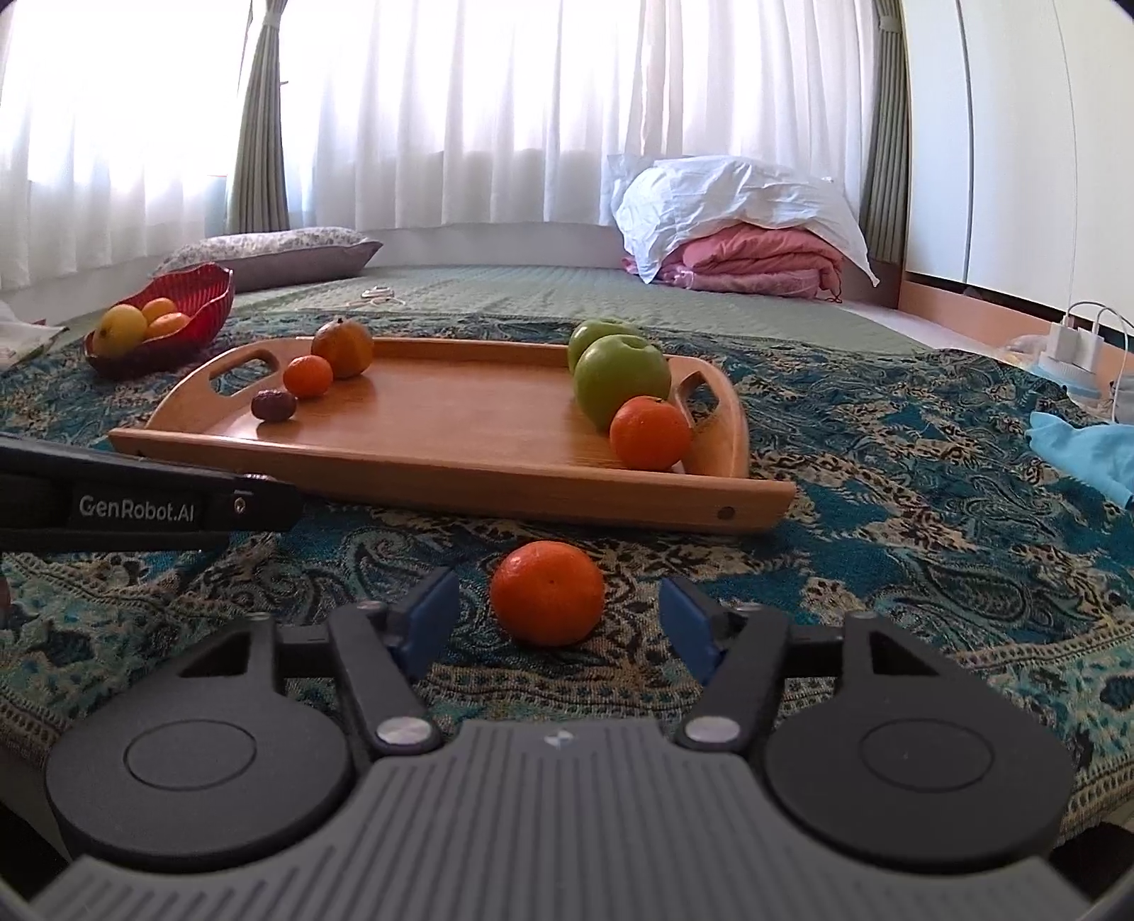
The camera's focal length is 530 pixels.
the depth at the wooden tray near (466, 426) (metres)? 0.316m.
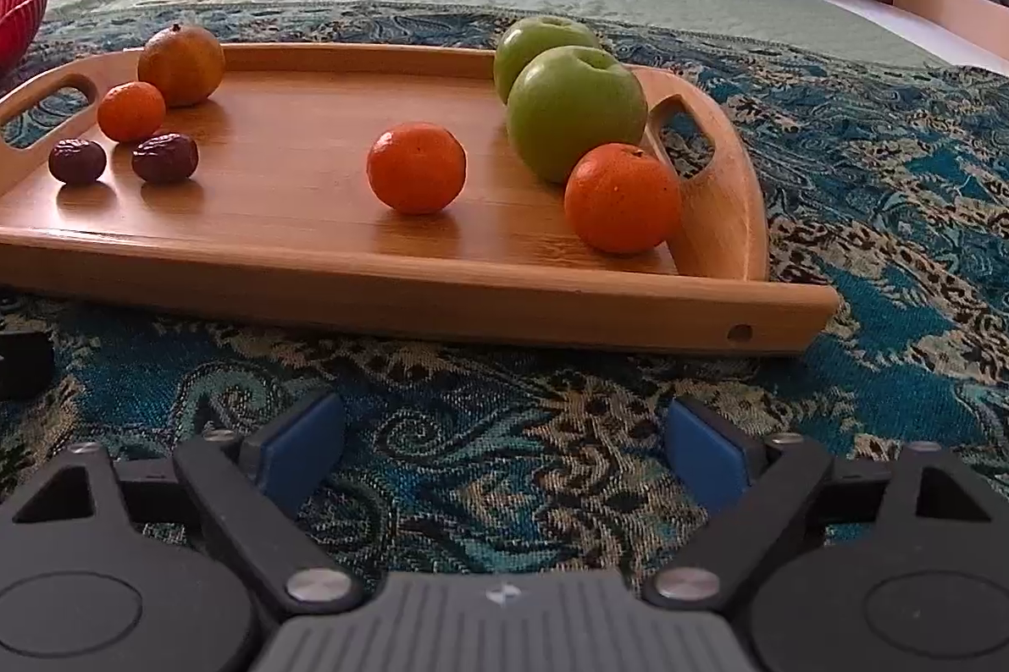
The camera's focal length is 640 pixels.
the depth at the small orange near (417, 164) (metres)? 0.221m.
